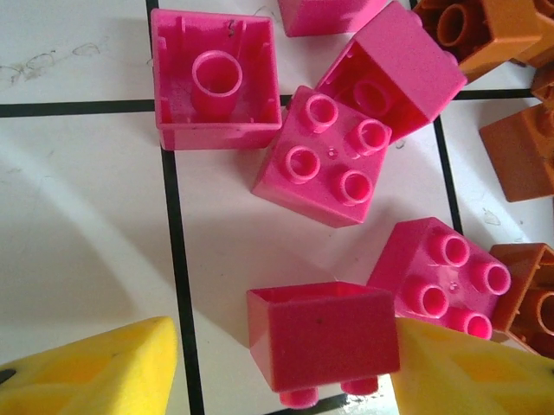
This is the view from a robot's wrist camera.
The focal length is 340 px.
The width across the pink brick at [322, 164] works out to 3 cm.
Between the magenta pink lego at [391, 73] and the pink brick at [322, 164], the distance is 3 cm.
